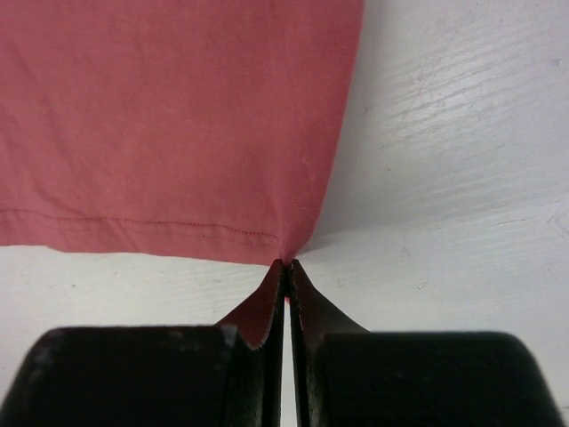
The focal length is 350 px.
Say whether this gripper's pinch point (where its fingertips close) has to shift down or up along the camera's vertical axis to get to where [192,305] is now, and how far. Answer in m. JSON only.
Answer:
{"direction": "down", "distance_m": 0.031}

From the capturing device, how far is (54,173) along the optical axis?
6.41 inches

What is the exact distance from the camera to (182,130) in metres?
0.143

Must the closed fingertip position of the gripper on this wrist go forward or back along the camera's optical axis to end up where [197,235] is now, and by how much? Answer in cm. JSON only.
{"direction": "forward", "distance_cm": 2.1}

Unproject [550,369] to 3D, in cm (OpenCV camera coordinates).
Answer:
(14.1, 8.2, 18.8)

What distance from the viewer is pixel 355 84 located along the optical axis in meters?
0.125

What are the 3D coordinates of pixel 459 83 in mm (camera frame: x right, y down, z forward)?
(58, -47, 120)

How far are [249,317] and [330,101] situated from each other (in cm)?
8.2

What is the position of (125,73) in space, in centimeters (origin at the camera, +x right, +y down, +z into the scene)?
(-6.4, -5.6, 13.3)

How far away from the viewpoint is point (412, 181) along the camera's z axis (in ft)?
0.463

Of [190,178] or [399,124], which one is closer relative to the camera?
[399,124]

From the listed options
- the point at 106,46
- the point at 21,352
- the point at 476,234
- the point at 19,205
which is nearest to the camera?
the point at 106,46

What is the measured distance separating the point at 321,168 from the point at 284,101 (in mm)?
30

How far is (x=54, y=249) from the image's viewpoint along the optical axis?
0.191 metres

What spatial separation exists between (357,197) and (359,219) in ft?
0.035

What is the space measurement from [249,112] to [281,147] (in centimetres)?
1.8

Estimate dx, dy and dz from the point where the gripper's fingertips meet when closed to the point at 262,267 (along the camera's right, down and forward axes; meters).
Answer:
(-0.013, 0.006, 0.027)

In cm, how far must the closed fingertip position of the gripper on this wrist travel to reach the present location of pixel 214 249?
4.4

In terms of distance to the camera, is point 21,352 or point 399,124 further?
point 21,352

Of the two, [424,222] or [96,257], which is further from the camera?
[96,257]

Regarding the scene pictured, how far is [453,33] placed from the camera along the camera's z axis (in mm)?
112

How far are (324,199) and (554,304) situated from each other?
122 mm

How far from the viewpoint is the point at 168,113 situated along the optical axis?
14.0cm

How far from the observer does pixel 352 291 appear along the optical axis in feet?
0.580

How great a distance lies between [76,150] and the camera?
155mm

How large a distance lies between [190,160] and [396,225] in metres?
0.094

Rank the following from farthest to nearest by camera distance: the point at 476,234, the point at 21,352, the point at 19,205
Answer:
the point at 21,352
the point at 19,205
the point at 476,234
